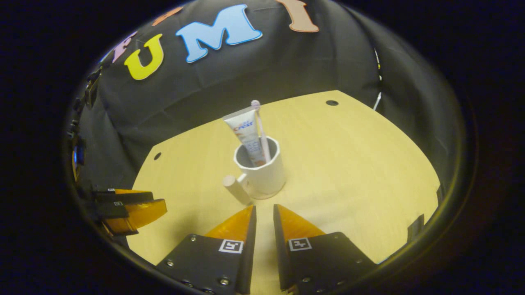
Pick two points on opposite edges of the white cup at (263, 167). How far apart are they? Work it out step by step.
Actual span ≈ 6.7 cm
Edge pixels: (243, 172), (282, 164)
Span in the image = √((282 - 243)² + (172 - 164)²) = 40 px
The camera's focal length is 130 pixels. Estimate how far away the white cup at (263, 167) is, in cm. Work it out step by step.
Distance = focal length × actual span / span in the image = 130 × 6.7 / 40 = 21.8 cm
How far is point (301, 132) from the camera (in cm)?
40.5
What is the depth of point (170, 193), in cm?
33.8
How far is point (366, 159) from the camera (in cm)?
26.3
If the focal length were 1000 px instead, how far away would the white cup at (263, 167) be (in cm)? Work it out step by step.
Distance = focal length × actual span / span in the image = 1000 × 6.7 / 40 = 167.5 cm
